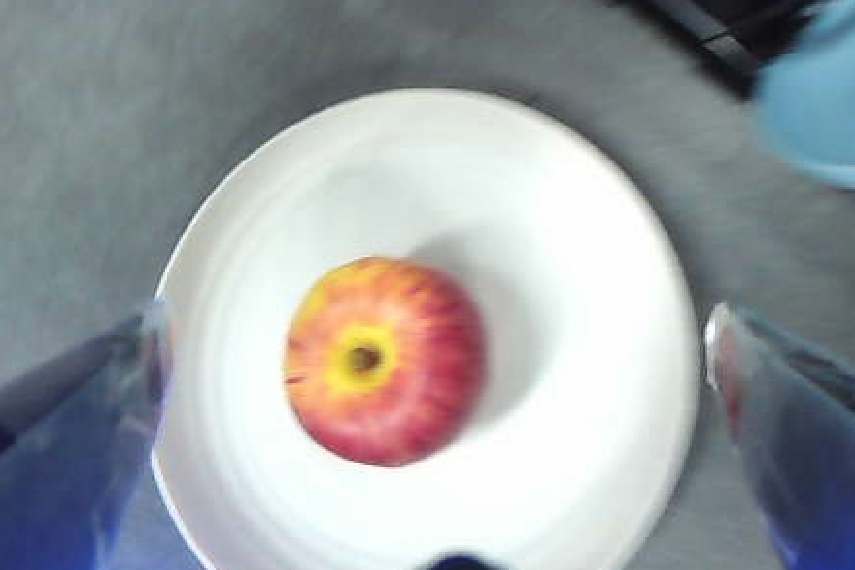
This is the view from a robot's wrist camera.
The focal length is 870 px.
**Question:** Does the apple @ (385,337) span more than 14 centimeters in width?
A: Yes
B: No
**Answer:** B

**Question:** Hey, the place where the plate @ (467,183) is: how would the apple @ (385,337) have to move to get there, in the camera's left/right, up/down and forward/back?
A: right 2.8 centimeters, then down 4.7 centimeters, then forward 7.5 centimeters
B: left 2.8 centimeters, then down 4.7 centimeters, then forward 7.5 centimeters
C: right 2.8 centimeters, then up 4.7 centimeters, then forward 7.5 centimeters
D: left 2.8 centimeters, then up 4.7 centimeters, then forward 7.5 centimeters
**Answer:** C

